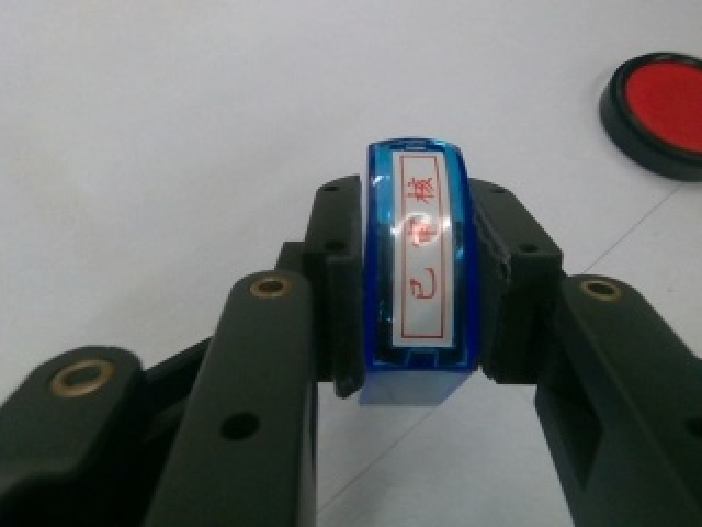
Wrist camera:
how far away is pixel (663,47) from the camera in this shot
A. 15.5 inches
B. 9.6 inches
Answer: B
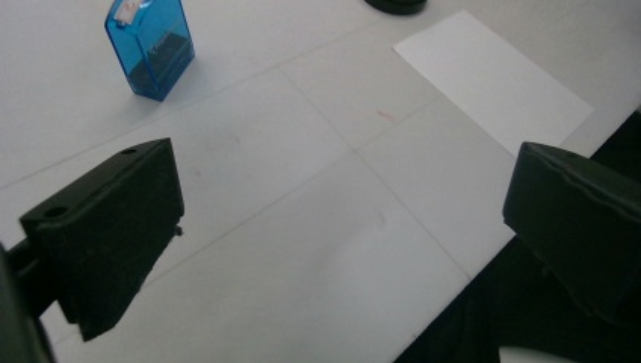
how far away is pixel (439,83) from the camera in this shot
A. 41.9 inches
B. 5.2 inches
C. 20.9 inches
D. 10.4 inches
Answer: D
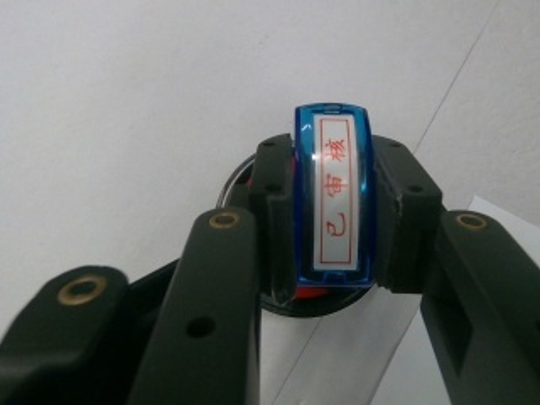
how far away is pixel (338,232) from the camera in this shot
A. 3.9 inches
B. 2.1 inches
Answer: A
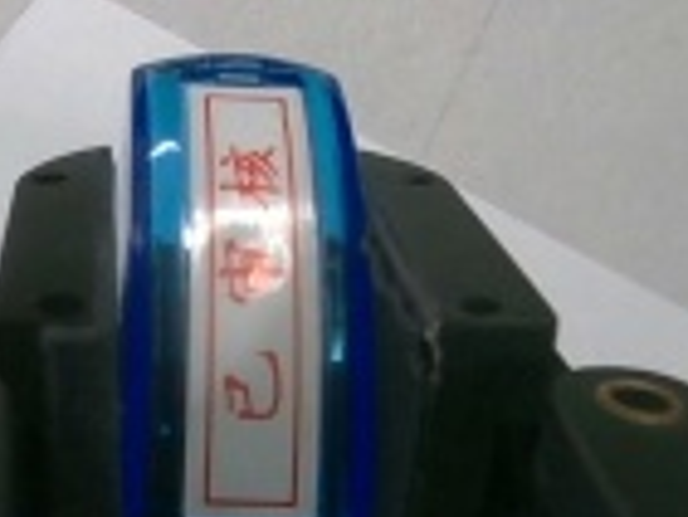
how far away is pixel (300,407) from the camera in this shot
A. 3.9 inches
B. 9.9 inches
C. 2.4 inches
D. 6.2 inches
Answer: A
